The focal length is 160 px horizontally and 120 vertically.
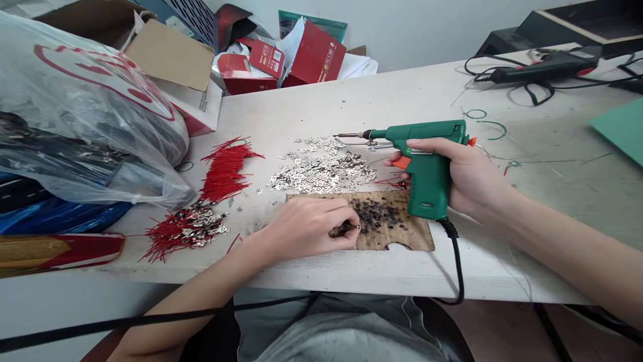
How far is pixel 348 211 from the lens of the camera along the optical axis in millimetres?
194

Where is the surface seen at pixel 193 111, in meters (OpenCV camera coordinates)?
(-0.275, -0.201, 0.345)

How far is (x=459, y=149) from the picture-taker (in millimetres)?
159

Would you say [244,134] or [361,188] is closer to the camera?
[361,188]

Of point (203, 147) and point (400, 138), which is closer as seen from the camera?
point (400, 138)

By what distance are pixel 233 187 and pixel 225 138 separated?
18.2cm

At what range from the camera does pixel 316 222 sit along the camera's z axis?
6.59 inches

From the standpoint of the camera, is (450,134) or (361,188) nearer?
(450,134)

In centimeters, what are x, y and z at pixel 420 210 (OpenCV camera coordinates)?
(12.0, 4.6, 19.4)

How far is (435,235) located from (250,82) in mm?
964

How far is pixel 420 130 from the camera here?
7.75 inches

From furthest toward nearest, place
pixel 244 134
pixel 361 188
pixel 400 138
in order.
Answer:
pixel 244 134 → pixel 361 188 → pixel 400 138

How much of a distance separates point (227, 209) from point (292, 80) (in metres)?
0.80

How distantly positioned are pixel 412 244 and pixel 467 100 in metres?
0.38

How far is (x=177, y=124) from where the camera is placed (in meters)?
0.27

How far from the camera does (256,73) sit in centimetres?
68.3

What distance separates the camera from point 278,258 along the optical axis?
0.18 m

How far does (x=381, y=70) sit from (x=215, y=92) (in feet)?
2.93

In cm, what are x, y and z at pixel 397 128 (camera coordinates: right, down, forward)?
(10.3, -9.4, 21.6)

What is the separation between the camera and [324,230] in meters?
0.17

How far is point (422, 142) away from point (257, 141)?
318mm

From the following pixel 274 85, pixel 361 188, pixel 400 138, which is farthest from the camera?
pixel 274 85

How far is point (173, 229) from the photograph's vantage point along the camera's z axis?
0.27 m
